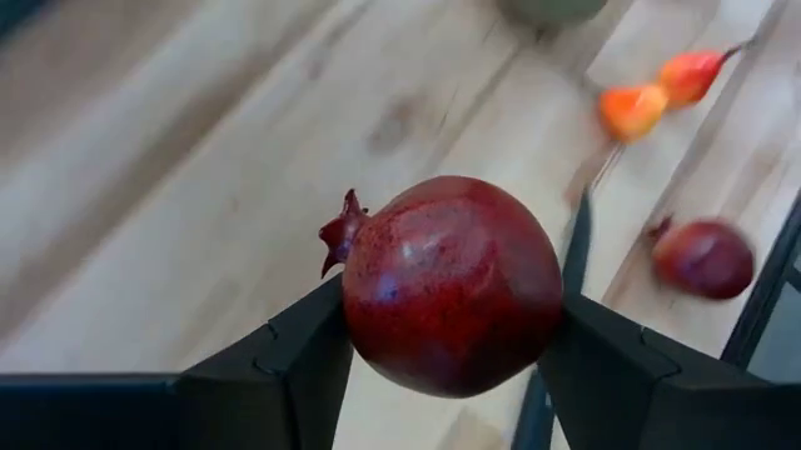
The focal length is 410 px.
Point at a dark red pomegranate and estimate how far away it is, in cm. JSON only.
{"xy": [452, 279], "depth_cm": 7.1}
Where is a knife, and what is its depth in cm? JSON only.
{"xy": [535, 420], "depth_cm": 21.1}
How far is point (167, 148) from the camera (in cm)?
18.5
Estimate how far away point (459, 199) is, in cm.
7.8
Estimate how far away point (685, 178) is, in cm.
26.2
